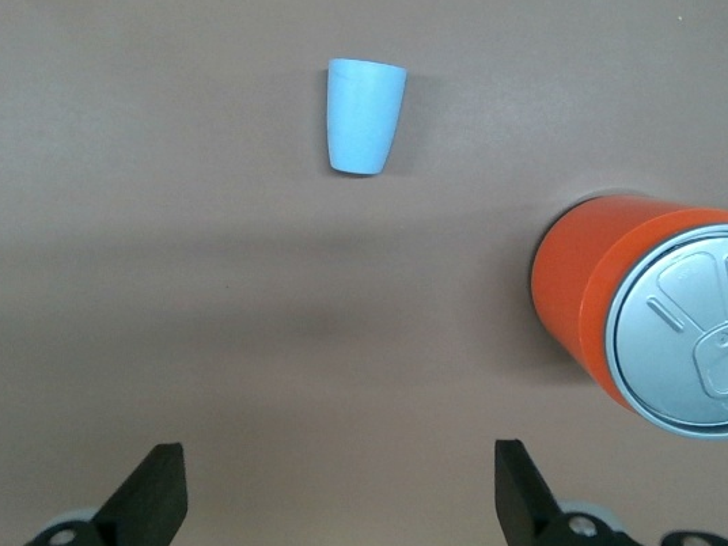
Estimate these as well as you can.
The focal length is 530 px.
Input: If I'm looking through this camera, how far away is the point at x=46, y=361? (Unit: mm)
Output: 656 mm
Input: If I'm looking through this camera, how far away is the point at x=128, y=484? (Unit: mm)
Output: 146 mm
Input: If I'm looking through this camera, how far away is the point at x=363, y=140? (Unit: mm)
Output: 517 mm
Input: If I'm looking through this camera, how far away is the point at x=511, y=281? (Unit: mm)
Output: 589 mm
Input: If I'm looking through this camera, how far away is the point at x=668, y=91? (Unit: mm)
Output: 533 mm
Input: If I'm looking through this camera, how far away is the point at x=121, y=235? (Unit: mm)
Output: 615 mm
